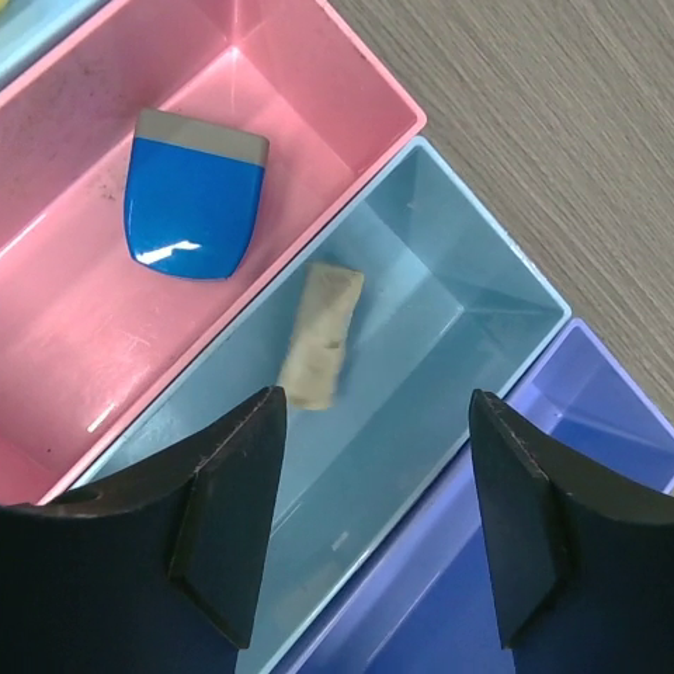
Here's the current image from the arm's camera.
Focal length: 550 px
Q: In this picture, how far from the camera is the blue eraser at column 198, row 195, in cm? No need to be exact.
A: Its depth is about 18 centimetres.
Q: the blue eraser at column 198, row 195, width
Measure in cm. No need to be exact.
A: The blue eraser at column 198, row 195: about 4 centimetres.
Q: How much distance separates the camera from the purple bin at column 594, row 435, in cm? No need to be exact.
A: Somewhere near 23 centimetres.
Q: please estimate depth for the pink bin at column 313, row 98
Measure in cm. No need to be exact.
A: 19 centimetres, roughly.
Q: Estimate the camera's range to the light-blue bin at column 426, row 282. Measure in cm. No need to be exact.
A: Around 23 centimetres.
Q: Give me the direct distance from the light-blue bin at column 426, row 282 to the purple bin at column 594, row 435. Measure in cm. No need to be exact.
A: I'd say 10 centimetres.
